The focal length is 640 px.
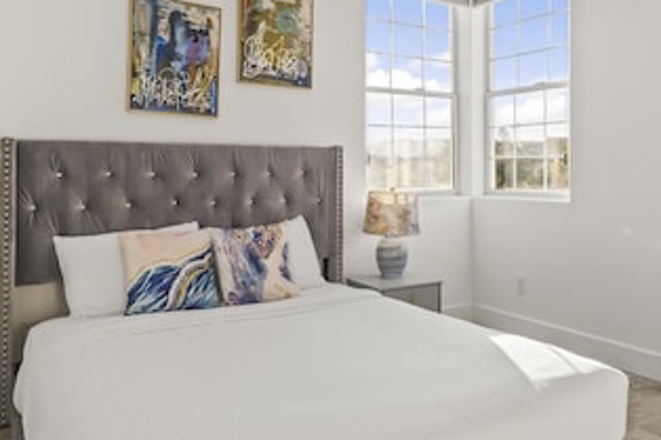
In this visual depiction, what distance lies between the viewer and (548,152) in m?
3.98

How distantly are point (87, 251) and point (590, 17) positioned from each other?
2937 millimetres

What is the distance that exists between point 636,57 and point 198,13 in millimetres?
2373

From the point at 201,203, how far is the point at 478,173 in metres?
2.04

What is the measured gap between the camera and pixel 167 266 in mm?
2916

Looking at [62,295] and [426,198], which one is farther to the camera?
[426,198]

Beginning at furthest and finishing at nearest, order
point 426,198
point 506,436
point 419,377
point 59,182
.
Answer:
point 426,198 → point 59,182 → point 419,377 → point 506,436

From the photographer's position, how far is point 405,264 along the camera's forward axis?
3.91 metres

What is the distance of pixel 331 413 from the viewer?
1.65m

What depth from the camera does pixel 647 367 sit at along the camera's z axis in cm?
334

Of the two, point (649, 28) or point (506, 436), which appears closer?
point (506, 436)

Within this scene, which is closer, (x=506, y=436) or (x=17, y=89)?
(x=506, y=436)

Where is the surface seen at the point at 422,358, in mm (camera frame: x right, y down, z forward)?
(306, 448, 2099)

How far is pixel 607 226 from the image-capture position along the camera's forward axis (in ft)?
11.5

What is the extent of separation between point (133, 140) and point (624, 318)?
2792 millimetres

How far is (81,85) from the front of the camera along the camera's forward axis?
3255mm

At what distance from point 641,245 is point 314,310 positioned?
71.3 inches

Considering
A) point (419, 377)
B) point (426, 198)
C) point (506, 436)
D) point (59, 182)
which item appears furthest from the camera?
point (426, 198)

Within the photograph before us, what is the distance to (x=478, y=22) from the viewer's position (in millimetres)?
4458

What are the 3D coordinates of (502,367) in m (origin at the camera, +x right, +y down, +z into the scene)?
(0.54, 0.45, 1.97)

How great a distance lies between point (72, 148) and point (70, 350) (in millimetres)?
1147

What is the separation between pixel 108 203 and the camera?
127 inches

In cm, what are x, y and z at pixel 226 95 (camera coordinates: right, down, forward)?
(-56, -69, 360)
